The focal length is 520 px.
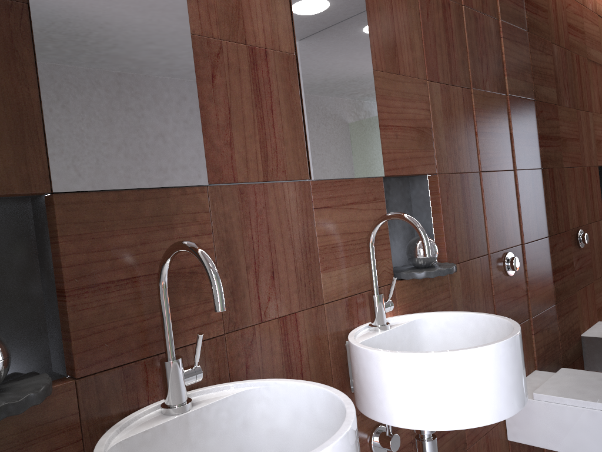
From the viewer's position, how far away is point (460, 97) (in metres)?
1.92

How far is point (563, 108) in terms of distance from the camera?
2.33 m

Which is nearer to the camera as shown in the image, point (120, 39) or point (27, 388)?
point (27, 388)

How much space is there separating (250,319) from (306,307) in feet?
0.58

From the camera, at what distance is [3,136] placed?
83 centimetres

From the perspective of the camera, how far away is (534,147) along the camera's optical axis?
7.79ft

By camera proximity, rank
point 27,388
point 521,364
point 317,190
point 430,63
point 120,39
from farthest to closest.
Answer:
point 430,63 → point 317,190 → point 521,364 → point 120,39 → point 27,388

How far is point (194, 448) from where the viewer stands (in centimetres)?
95

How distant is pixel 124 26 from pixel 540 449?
2262mm

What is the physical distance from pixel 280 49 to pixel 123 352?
0.79 metres

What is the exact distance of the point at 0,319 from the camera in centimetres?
91

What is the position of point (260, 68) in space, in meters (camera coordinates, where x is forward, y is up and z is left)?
(1.23, 0.37, 0.09)

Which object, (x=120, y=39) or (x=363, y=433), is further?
(x=363, y=433)

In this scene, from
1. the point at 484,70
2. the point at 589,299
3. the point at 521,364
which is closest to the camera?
the point at 521,364

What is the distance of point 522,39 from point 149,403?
2.22 meters

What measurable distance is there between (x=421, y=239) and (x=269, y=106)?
19.3 inches

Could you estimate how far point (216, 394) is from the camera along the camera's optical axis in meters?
1.02

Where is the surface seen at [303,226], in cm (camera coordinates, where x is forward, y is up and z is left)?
(130, 0, -1)

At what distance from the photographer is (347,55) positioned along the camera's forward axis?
1457 millimetres

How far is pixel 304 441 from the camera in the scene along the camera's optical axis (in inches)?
39.6

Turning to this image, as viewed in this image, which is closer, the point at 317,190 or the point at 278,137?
the point at 278,137

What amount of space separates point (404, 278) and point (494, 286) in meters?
0.62

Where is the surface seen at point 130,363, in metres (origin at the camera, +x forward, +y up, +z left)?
(0.96, -0.25, 0.31)
